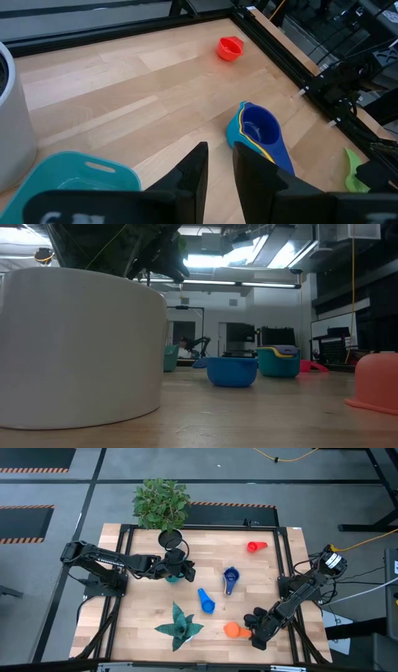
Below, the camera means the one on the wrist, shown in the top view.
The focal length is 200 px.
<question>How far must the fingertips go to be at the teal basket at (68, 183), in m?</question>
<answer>0.222 m.</answer>
